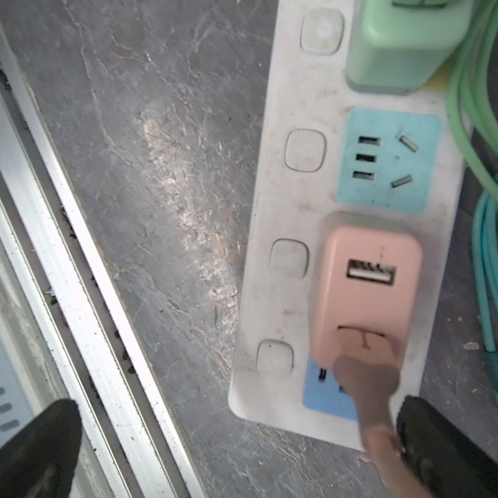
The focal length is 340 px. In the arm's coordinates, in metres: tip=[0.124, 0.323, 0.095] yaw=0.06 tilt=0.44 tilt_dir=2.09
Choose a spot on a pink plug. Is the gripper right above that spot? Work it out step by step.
Pink plug: at (366, 280)
Where the gripper would land: (262, 340)
Gap right in the picture ≈ 0.035 m
Gap up in the picture ≈ 0.037 m
Picture right, in the arm's axes = (cos(yaw), sin(yaw)) = (cos(0.06), sin(0.06)) = (0.998, 0.060)
Picture up, in the arm's axes = (-sin(yaw), cos(yaw)) = (-0.060, 0.998)
Move = gap right * picture right + gap up * picture up = 0.035 * (0.998, 0.060) + 0.037 * (-0.060, 0.998) = (0.033, 0.039) m
New position = tip + move = (0.124, 0.323) + (0.033, 0.039) = (0.157, 0.362) m
Length of the move = sqrt(0.033^2 + 0.039^2) = 0.051 m
Lined up (within 0.02 m)? 0.051 >= 0.02, so no
